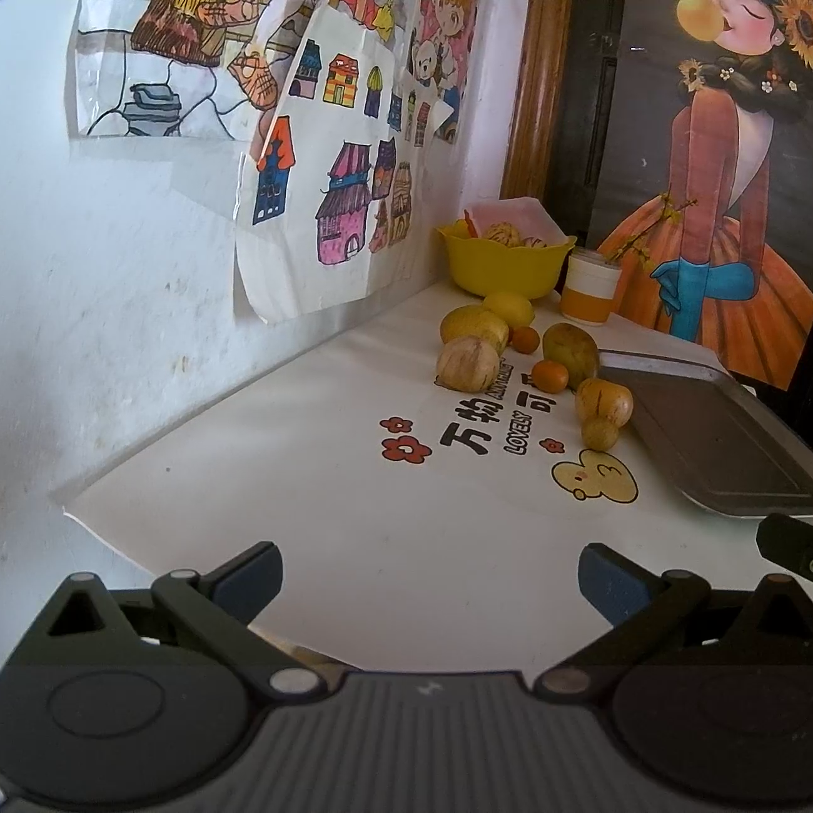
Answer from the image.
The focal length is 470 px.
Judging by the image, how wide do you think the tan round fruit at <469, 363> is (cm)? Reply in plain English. Around 4.7 centimeters across.
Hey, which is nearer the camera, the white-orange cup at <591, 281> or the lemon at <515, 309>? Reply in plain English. Going with the lemon.
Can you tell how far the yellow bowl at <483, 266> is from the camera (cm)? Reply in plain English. Roughly 60.5 centimeters.
